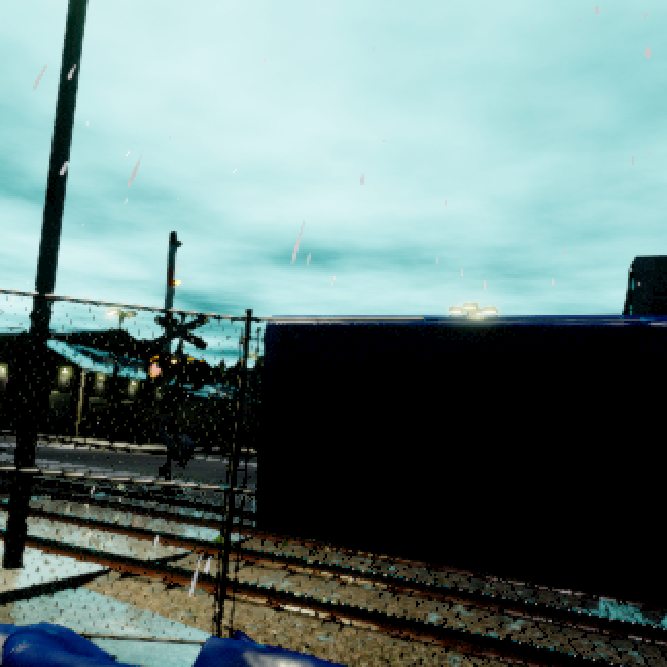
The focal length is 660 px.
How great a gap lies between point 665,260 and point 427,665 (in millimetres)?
43687

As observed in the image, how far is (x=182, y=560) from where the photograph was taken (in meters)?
9.47

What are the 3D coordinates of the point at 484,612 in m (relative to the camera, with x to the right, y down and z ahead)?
(1.81, 3.53, 8.54)

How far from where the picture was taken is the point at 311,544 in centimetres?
1167

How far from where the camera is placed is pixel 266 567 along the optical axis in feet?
32.1

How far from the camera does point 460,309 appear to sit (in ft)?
128

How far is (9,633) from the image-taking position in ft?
16.2

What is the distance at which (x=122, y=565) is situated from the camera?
318 inches

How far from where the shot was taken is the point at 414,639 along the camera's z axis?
22.2ft

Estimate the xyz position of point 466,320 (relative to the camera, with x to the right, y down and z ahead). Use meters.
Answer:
(0.97, -0.07, 5.50)

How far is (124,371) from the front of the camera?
54.4m

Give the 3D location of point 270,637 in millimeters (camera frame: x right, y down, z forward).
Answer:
(-665, 3122, 6514)

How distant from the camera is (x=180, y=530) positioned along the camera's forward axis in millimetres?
11749
